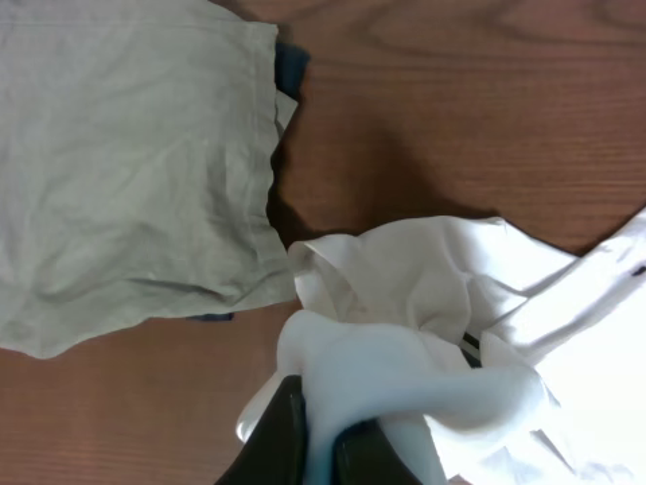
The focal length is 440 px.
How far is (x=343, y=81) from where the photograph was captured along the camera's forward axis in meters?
0.40

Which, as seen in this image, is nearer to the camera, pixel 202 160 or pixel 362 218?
pixel 202 160

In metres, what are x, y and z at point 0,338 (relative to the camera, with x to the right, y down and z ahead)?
(-0.229, 0.068, 0.305)

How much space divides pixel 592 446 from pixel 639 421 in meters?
0.04

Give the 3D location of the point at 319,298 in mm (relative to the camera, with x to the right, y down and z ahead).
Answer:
(-3, 42, 329)

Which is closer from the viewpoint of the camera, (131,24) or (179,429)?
(131,24)

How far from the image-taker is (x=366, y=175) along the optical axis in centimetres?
37.7

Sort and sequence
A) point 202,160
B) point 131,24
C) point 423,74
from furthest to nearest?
point 423,74
point 131,24
point 202,160

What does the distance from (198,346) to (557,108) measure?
36.4 cm

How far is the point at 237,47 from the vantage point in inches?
13.15

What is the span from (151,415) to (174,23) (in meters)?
0.32

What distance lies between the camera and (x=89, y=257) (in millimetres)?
304

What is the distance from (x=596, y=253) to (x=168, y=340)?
1.161 ft

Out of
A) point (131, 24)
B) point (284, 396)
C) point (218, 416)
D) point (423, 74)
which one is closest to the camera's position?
point (284, 396)

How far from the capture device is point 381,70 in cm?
39.3

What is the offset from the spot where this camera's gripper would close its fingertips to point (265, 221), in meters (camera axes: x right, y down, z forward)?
(-0.041, -0.049, 0.231)

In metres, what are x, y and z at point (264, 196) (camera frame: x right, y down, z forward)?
(-0.044, -0.035, 0.327)

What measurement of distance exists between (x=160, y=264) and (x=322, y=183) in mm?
154

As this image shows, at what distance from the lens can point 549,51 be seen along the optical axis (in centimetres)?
37.6

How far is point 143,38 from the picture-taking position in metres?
0.32

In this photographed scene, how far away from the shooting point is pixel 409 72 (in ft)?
1.28

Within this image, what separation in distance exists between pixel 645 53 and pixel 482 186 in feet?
0.58

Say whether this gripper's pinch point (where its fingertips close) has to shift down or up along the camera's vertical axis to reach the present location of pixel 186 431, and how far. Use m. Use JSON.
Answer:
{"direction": "down", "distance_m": 0.123}

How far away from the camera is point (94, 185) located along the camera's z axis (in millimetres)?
308

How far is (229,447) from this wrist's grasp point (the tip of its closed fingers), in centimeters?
29.8

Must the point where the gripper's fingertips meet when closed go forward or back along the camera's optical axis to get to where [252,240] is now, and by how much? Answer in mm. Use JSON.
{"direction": "forward", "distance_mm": 216}

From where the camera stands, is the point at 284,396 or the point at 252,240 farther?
the point at 252,240
